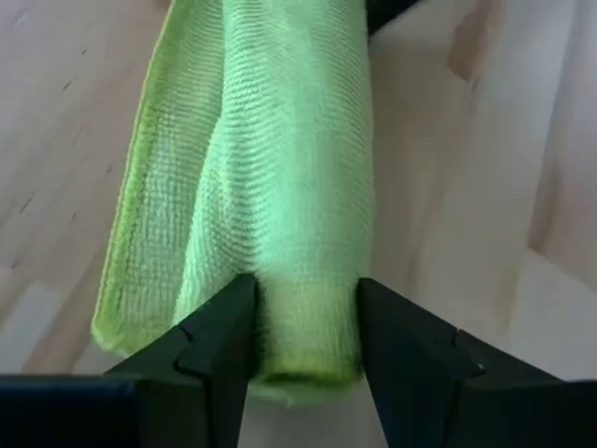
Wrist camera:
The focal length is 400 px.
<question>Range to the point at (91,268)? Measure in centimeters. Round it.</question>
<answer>10 cm</answer>
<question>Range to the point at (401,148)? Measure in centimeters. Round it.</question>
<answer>14 cm</answer>
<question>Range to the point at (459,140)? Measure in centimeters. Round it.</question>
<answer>16 cm</answer>
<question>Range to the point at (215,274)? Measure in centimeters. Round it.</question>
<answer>10 cm</answer>
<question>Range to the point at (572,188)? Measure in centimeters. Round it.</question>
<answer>17 cm</answer>
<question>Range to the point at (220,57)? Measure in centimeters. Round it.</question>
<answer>12 cm</answer>
